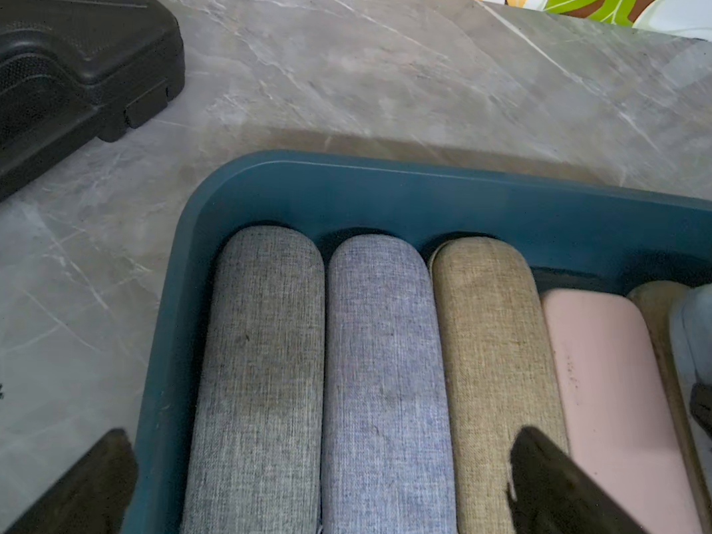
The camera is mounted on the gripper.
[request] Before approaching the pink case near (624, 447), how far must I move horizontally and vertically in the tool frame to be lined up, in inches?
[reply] 6 inches to the right, 5 inches down
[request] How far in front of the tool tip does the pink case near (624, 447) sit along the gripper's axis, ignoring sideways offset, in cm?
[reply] 9 centimetres
